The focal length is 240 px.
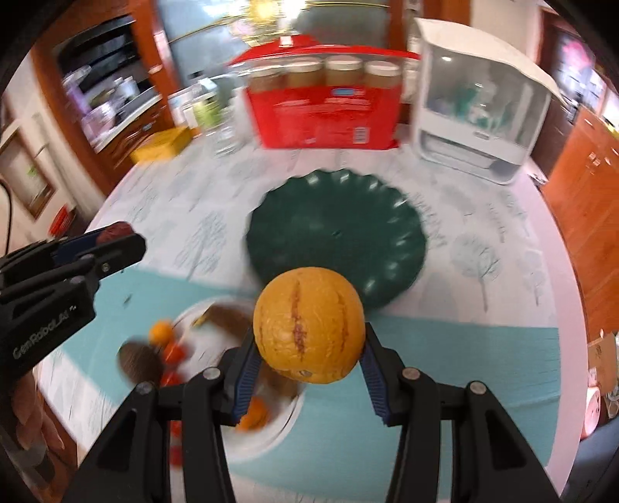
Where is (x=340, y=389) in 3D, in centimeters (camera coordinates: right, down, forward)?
(3.2, 13.0, 22.6)

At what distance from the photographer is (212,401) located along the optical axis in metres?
0.063

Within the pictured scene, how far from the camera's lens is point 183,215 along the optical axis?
0.379 metres

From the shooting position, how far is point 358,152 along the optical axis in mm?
431

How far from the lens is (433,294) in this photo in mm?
268

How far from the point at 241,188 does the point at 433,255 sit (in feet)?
1.104

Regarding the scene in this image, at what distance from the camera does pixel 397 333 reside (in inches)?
9.84

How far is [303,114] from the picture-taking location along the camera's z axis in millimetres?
366

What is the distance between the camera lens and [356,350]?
9.1 centimetres

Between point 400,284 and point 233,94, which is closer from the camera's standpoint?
point 400,284

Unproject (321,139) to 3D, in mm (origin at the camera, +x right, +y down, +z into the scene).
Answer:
(21, -251, 422)

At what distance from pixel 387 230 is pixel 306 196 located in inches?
5.26

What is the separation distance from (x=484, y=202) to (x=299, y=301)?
0.434 meters

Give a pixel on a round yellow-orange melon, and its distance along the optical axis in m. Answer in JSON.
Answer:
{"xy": [310, 325], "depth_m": 0.082}

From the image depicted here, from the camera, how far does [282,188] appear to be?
1.157ft

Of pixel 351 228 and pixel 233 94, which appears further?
pixel 233 94

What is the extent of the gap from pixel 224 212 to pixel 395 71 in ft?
1.254

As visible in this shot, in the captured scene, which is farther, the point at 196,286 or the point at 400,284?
the point at 196,286
